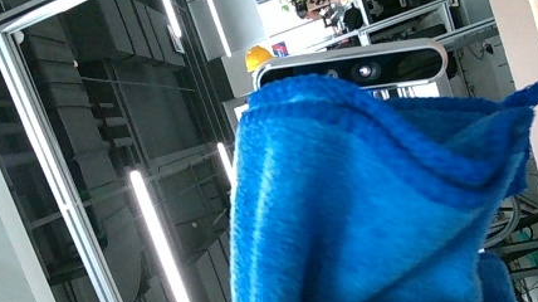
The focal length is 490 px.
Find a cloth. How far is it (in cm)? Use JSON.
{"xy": [384, 262], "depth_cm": 12.3}
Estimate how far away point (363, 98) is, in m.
0.12
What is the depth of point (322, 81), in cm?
12.1
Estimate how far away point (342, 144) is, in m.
0.12
